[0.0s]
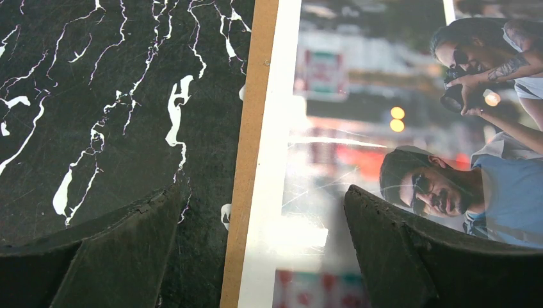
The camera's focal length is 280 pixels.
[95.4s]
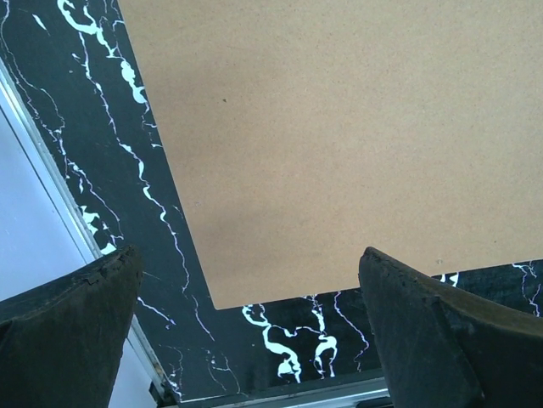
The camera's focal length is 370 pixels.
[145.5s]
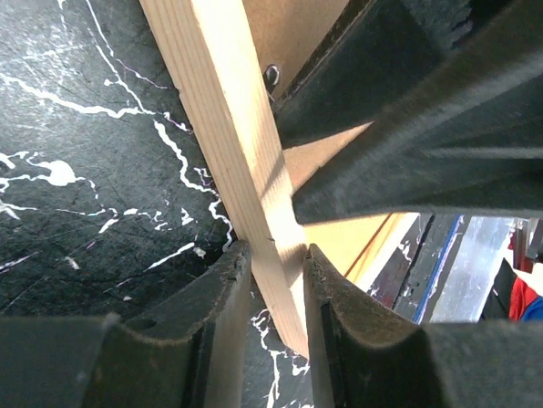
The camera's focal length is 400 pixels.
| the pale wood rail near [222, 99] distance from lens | 4.0 in |
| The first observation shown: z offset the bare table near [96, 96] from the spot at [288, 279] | 1.7 in |
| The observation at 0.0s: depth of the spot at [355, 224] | 5.2 in |
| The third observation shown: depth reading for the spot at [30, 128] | 3.4 in |
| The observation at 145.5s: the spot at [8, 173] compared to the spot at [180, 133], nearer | the spot at [8, 173] |
